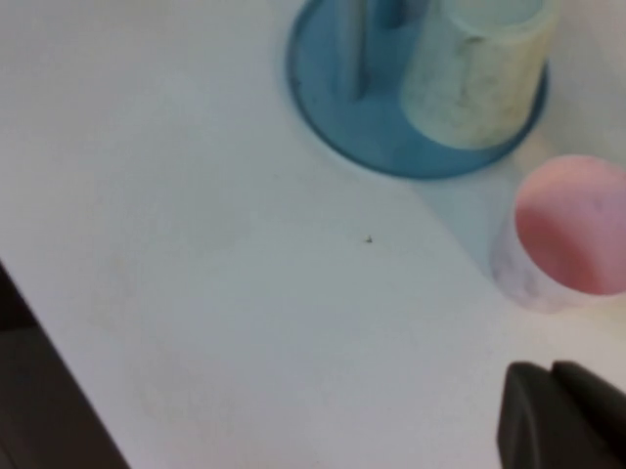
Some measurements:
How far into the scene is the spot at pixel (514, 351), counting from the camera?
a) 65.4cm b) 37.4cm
b

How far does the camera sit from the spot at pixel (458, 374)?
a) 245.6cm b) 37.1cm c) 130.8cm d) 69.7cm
b

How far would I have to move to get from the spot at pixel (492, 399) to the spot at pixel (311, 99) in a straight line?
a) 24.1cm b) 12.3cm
a

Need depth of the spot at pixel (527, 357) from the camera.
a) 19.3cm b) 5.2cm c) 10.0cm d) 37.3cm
d

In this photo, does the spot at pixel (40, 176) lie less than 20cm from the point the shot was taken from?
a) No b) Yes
a

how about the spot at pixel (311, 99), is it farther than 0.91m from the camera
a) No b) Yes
a

